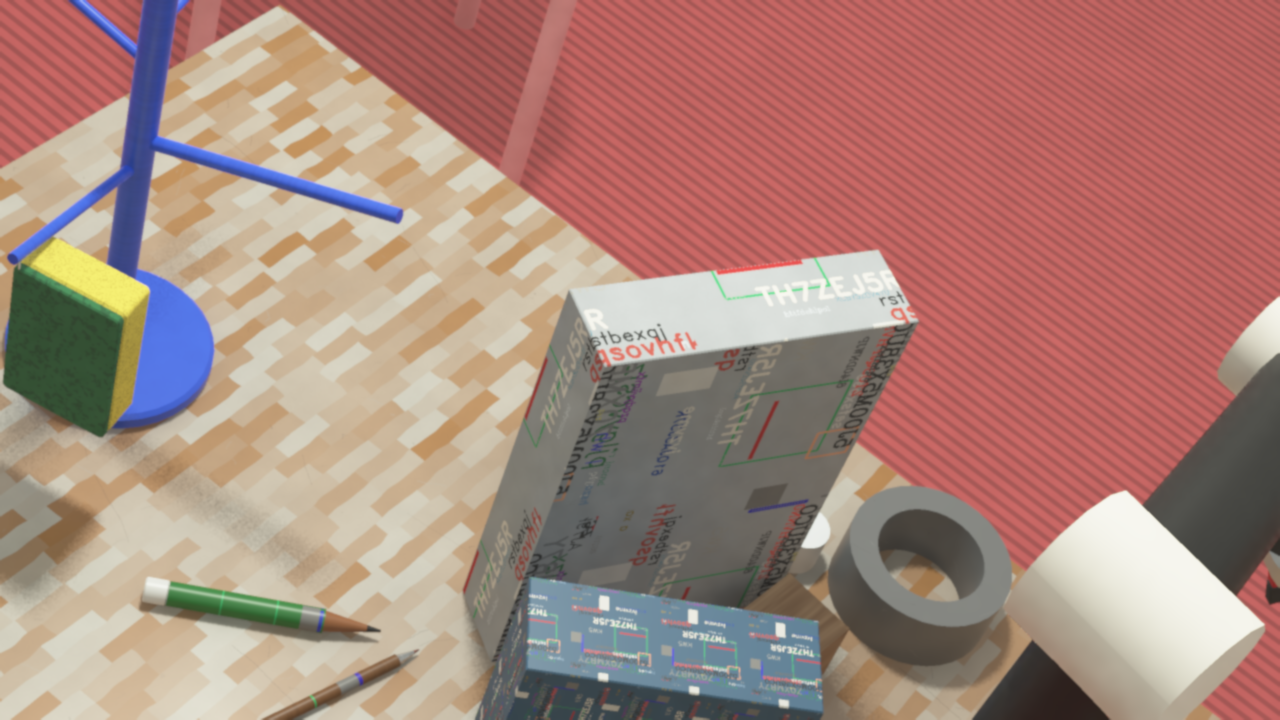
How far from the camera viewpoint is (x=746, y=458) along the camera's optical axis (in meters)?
1.444

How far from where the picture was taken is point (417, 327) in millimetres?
1693

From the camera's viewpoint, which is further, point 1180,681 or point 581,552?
point 581,552

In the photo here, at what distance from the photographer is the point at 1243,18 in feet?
11.821

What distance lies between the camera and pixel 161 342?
1606mm

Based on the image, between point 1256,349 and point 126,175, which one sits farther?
point 126,175

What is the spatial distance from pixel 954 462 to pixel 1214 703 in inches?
16.11

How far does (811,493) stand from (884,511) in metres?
0.135

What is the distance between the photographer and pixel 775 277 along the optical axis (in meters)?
1.387

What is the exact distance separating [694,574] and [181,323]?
0.390 meters

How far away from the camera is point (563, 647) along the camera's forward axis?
1282 mm

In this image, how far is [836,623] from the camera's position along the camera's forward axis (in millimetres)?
1549

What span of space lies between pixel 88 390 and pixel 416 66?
1.685 meters

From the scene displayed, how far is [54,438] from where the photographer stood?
5.088ft

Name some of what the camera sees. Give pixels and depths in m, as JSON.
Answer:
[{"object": "sponge", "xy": [74, 335], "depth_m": 1.400}, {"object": "marker", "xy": [248, 607], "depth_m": 1.489}]

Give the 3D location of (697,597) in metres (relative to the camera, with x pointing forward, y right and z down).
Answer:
(1.561, 0.037, 0.154)

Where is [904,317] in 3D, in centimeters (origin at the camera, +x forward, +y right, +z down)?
(139.4, 15.4, -2.5)

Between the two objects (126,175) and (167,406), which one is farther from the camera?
(167,406)
